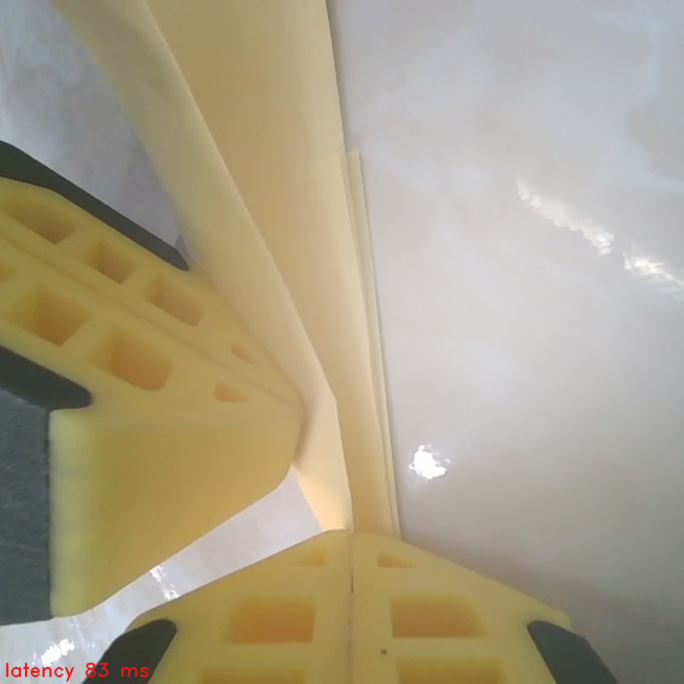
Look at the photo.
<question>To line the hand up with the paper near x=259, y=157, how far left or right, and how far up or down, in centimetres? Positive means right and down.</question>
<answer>(-1.6, -6.0)</answer>
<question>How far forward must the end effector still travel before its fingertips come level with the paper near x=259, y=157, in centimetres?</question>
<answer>3.1</answer>
